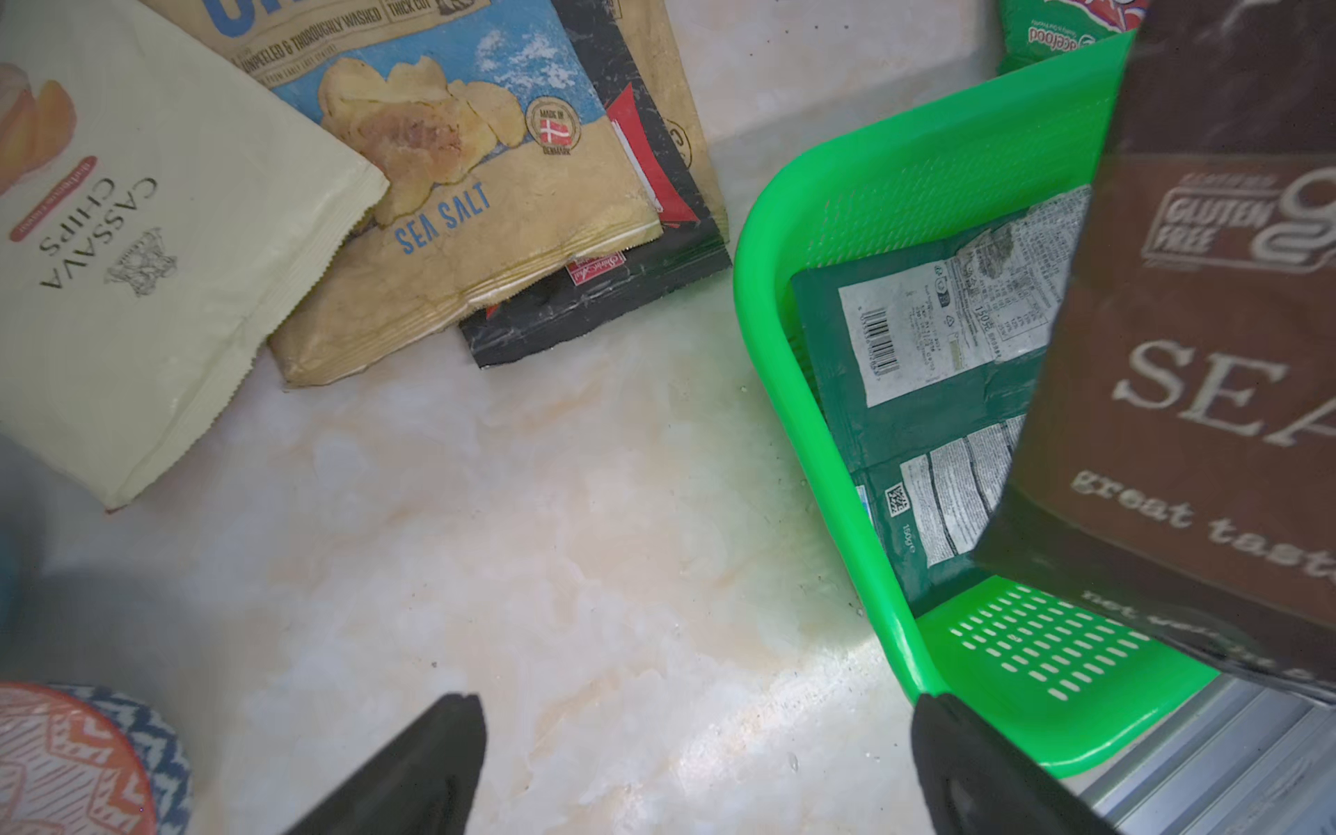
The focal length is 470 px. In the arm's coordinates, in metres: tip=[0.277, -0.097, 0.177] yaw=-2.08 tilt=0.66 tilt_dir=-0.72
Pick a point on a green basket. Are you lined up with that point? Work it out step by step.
Green basket: at (1069, 680)
Spot straight below the gripper: (634, 594)
Error right in the picture ≈ 0.190 m
Error up in the picture ≈ -0.029 m
Picture right, in the arm's axes = (cos(yaw), sin(yaw)) = (cos(-2.08), sin(-2.08)) = (-0.487, -0.873)
Picture up, in the arm's axes = (-sin(yaw), cos(yaw)) = (0.873, -0.487)
Move = error right × picture right + error up × picture up = 0.190 × (-0.487, -0.873) + (-0.029) × (0.873, -0.487) = (-0.118, -0.152) m
New position = tip + move = (0.277, -0.097) + (-0.118, -0.152) = (0.159, -0.249) m
Distance to move = √((-0.118)² + (-0.152)²) = 0.192 m
Lined up (within 0.02 m)? 0.192 ≥ 0.02, so no
